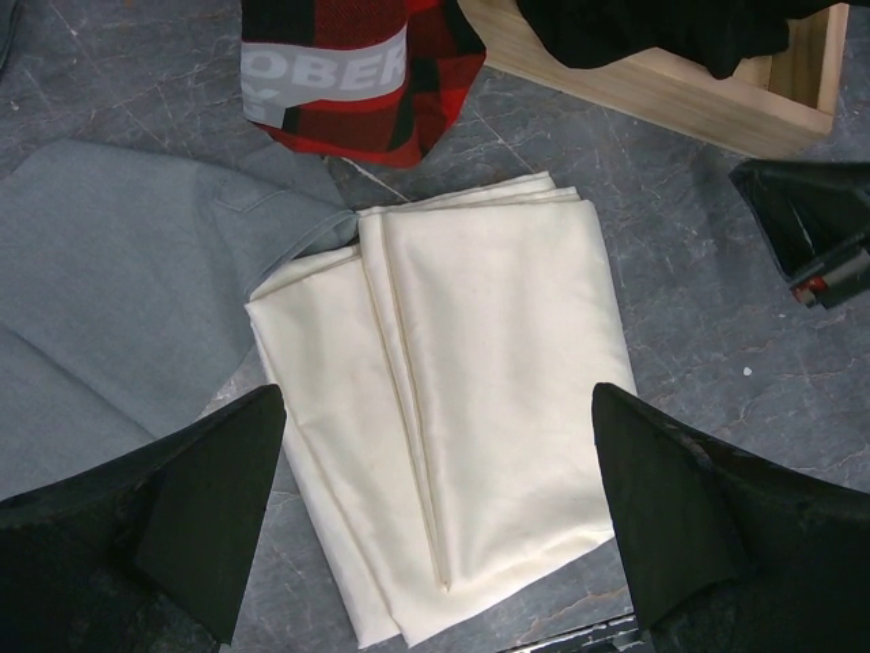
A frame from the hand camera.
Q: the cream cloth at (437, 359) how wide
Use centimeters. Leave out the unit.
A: 22.4
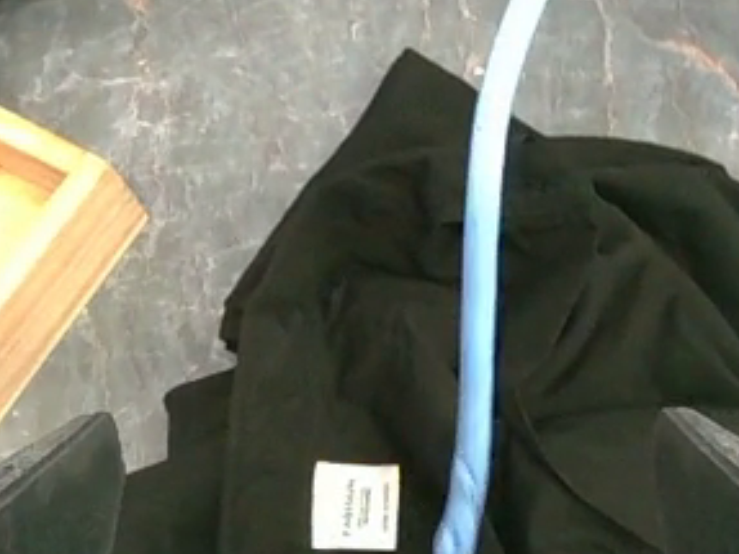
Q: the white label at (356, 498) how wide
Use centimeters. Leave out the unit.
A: 3.1
